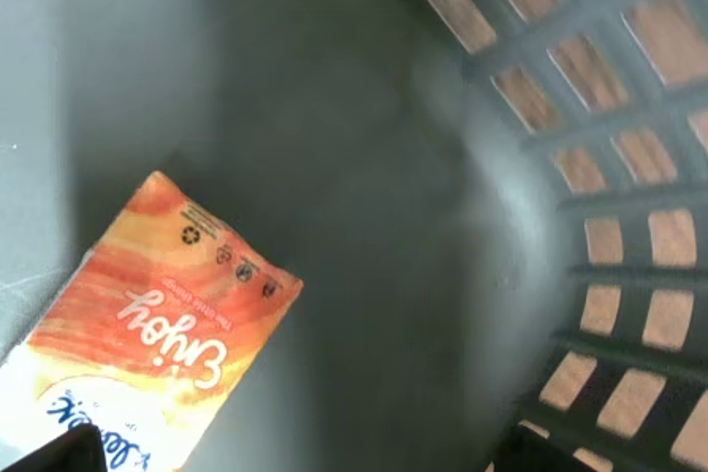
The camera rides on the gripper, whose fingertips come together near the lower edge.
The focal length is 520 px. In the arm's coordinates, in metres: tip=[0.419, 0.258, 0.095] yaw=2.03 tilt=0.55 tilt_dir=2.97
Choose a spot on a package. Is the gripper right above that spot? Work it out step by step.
Package: at (129, 363)
Going straight down, the gripper lands at: (228, 385)
Offset right in the image ≈ -0.027 m
Offset up in the image ≈ 0.008 m
Image right, in the arm's axes = (cos(yaw), sin(yaw)) = (cos(2.03), sin(2.03)) = (-0.443, 0.896)
Image up, in the arm's axes = (-sin(yaw), cos(yaw)) = (-0.896, -0.443)
Move = offset right × image right + offset up × image up = -0.027 × (-0.443, 0.896) + 0.008 × (-0.896, -0.443) = (0.005, -0.028) m
Goal = tip + move = (0.419, 0.258) + (0.005, -0.028) = (0.424, 0.230) m
Distance to move = √(0.005² + (-0.028)²) = 0.028 m
Lined up (within 0.02 m)? 0.028 ≥ 0.02, so no
